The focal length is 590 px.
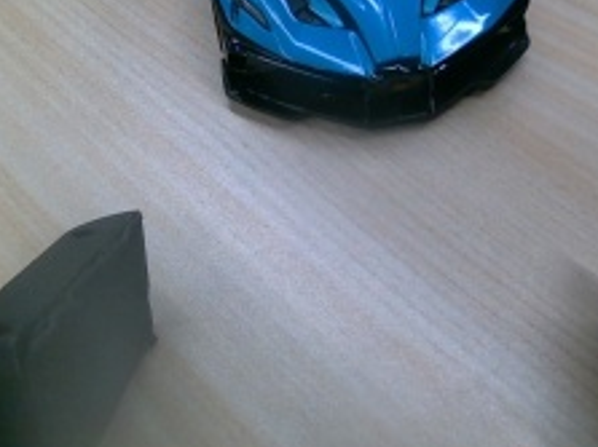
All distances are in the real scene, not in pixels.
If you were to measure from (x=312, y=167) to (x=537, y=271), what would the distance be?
0.153 feet

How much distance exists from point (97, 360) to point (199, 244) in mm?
38

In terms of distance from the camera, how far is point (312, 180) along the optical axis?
11.4cm

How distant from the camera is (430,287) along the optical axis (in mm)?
102

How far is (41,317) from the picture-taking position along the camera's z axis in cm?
6.3

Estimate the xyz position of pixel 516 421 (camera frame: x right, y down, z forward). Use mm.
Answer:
(34, 31, 91)

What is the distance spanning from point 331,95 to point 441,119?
24 millimetres

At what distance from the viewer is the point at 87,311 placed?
7.1cm

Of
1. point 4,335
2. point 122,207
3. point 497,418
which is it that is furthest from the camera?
point 122,207

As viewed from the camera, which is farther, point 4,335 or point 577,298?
point 577,298

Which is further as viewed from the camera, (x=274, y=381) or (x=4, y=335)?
(x=274, y=381)

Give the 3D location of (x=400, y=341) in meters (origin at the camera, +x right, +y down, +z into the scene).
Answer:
(0.017, 0.020, 0.098)

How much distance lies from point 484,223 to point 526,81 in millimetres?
38

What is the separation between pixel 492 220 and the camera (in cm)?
10.8

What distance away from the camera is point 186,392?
9.7 cm

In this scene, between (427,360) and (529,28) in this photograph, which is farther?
(529,28)

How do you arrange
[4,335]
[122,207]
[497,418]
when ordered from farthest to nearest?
[122,207] > [497,418] > [4,335]

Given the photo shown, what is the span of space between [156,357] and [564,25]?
114 mm

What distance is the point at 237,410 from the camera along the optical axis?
95mm

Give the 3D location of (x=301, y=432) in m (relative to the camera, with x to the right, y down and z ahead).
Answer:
(0.001, 0.033, 0.093)

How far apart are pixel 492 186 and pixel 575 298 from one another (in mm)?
26

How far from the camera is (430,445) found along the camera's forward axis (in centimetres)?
9.1

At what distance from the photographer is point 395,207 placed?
0.363ft
